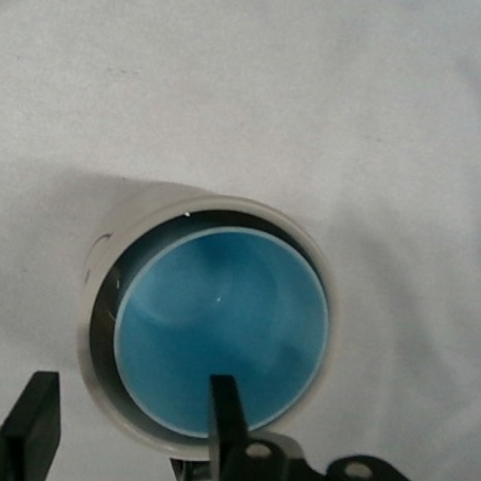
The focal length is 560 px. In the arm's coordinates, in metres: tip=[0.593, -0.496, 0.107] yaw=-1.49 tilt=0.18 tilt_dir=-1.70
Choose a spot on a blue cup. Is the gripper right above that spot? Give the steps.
Blue cup: pixel (221, 325)
Where the gripper would land: (126, 390)
Offset right in the picture ~ 0.047 m
Offset up in the picture ~ 0.001 m
Picture right, in the arm's axes = (cos(yaw), sin(yaw)) = (cos(-1.49), sin(-1.49)) = (0.081, -0.997)
Picture up, in the arm's axes = (-sin(yaw), cos(yaw)) = (0.997, 0.081)
Move = offset right * picture right + offset up * picture up = 0.047 * (0.081, -0.997) + 0.001 * (0.997, 0.081) = (0.005, -0.047) m
Target = tip + move = (0.593, -0.496) + (0.005, -0.047) = (0.598, -0.543) m
Distance to move = sqrt(0.005**2 + (-0.047)**2) = 0.047 m
Lined up (within 0.02 m)? 0.047 >= 0.02, so no
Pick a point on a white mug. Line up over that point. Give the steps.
White mug: pixel (96, 341)
Where the gripper would land: (126, 390)
Offset right in the picture ~ -0.009 m
Offset up in the picture ~ 0.017 m
Picture right, in the arm's axes = (cos(yaw), sin(yaw)) = (cos(-1.49), sin(-1.49)) = (0.081, -0.997)
Picture up, in the arm's axes = (-sin(yaw), cos(yaw)) = (0.997, 0.081)
Move = offset right * picture right + offset up * picture up = -0.009 * (0.081, -0.997) + 0.017 * (0.997, 0.081) = (0.016, 0.010) m
Target = tip + move = (0.593, -0.496) + (0.016, 0.010) = (0.609, -0.486) m
Distance to move = sqrt(0.016**2 + 0.010**2) = 0.019 m
Already lined up (within 0.02 m)? 0.019 < 0.02, so yes
